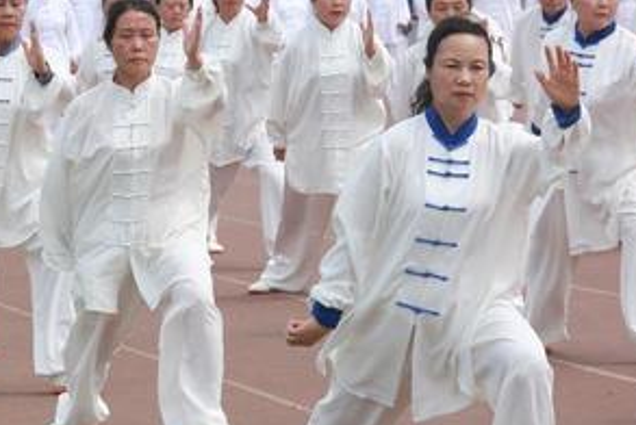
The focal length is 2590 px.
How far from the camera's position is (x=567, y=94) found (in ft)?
28.8

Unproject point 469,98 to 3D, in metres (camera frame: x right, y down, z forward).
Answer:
(0.48, -0.36, 8.26)

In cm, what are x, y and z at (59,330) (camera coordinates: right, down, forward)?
(-111, 51, 1112)

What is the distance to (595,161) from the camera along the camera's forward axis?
1202 cm

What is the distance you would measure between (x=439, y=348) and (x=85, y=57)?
921cm

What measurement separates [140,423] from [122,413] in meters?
0.28

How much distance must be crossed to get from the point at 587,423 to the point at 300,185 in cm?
463

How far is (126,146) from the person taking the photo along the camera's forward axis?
10096mm

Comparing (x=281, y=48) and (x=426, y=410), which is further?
(x=281, y=48)

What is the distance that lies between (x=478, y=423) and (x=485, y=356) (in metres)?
2.16

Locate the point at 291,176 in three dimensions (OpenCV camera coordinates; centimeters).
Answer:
(-15, -20, 1460)

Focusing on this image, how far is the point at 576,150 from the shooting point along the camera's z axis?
898 centimetres

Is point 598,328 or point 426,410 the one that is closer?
point 426,410

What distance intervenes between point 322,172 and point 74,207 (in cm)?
431

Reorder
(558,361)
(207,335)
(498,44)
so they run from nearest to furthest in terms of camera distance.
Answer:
1. (207,335)
2. (558,361)
3. (498,44)

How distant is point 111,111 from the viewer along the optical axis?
10.2 m

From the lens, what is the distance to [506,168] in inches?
325

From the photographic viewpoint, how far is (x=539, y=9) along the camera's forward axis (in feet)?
45.2

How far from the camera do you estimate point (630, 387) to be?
11.0 meters

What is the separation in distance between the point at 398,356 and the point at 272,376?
340 cm

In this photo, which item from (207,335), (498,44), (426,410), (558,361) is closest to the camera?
(426,410)

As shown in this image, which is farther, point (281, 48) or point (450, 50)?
point (281, 48)

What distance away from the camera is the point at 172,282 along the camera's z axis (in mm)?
9768
